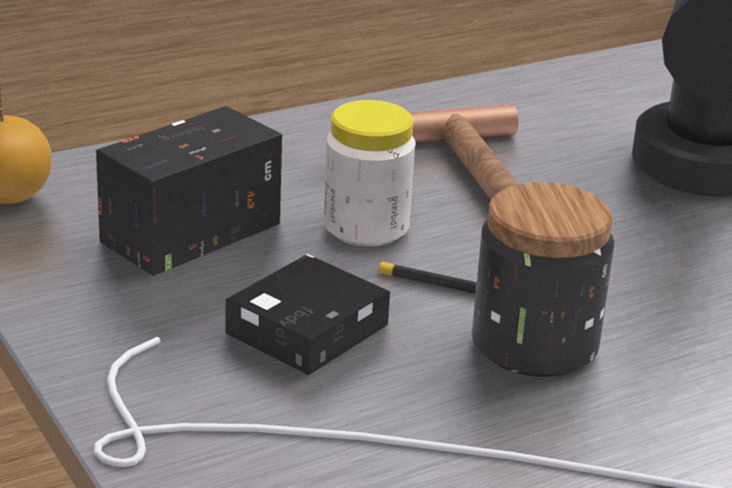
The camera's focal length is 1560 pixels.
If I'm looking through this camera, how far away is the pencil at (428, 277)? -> It's roughly 111.4 centimeters from the lens.
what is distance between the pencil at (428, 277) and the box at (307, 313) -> It comes to 12.5 centimeters.
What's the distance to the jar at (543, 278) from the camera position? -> Roughly 97.9 centimeters.
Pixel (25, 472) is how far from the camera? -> Depth: 205.1 centimeters.
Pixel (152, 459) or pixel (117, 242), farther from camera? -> Pixel (117, 242), by depth.
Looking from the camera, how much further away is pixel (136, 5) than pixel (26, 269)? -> Something like 242.2 centimeters.
